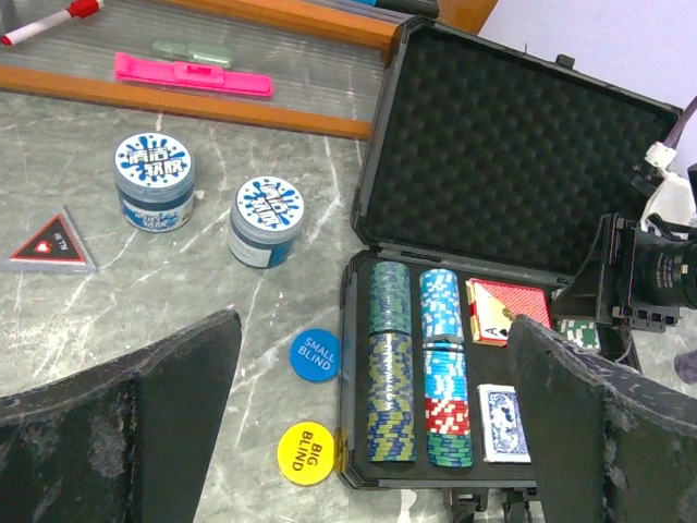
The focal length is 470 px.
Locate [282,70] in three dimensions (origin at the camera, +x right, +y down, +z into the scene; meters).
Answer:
(-0.081, -0.241, 0.602)

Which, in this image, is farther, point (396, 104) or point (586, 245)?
point (586, 245)

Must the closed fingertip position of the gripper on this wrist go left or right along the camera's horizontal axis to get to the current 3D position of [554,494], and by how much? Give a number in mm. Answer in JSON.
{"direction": "right", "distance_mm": 39}

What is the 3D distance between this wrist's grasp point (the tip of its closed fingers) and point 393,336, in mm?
263

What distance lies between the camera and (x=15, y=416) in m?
0.070

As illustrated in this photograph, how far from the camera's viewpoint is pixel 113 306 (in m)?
0.419

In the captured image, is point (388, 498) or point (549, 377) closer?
point (549, 377)

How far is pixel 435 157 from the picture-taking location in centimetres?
46.2

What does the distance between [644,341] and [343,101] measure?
499 mm

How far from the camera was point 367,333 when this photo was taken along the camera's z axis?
41.8cm

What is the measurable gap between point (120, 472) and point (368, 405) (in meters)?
0.316

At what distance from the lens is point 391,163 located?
45.6 centimetres

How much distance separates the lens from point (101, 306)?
41.7 cm

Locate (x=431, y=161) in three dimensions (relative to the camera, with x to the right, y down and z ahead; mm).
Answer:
(84, -99, 463)

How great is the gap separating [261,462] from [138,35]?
47.9 cm

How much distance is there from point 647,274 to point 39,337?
50.7cm

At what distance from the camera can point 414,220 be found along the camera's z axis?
18.78 inches

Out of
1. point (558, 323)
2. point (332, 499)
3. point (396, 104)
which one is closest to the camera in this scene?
point (332, 499)

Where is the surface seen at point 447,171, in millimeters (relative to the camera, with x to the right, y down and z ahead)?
(100, -91, 469)

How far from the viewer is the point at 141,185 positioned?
15.81 inches

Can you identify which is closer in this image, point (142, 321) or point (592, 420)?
point (592, 420)

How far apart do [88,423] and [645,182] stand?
1.541 ft

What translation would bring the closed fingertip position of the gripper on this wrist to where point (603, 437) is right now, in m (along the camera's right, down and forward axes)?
(0.036, 0.012, -0.072)

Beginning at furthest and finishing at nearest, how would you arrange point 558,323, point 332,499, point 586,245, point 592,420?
point 586,245
point 558,323
point 332,499
point 592,420

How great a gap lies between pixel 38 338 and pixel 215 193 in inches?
7.89

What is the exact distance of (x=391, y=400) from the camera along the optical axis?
0.380 meters

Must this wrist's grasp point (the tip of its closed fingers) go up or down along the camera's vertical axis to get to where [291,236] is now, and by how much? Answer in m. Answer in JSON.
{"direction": "up", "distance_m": 0.041}
